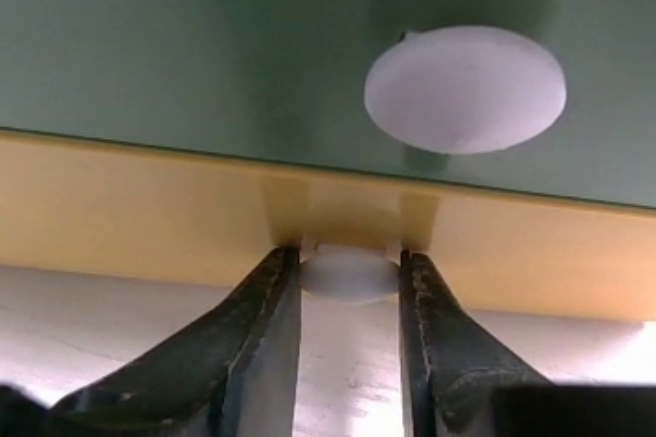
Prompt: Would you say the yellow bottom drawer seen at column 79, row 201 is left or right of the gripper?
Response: left

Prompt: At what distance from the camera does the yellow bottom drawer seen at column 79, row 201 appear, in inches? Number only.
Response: 5.0

